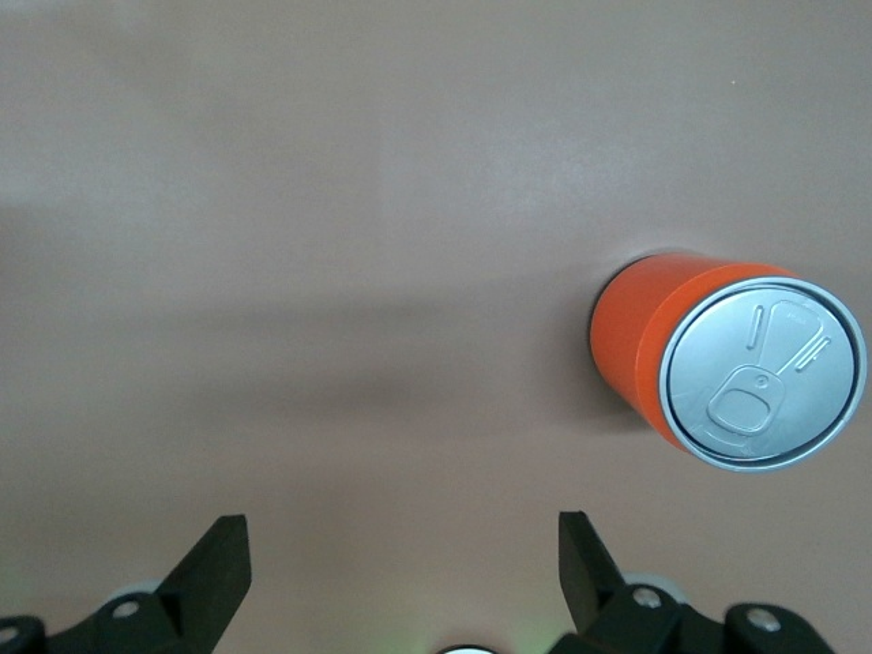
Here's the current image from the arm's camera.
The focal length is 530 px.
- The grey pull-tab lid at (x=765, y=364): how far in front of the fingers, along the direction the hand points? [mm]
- around 261 mm
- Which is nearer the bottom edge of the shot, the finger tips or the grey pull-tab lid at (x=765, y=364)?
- the finger tips
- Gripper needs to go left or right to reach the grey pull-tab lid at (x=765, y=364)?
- right
